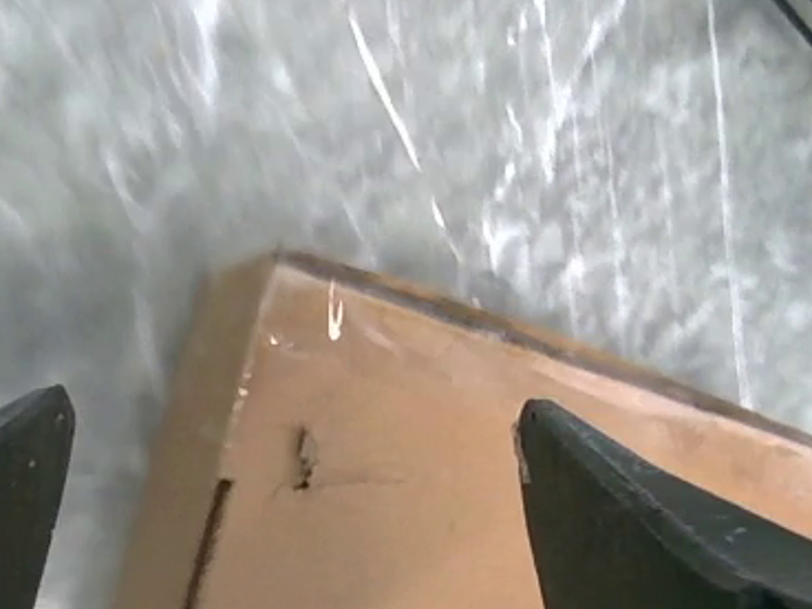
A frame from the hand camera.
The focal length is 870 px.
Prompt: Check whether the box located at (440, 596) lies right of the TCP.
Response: Yes.

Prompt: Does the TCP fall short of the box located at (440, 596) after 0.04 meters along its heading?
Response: No.

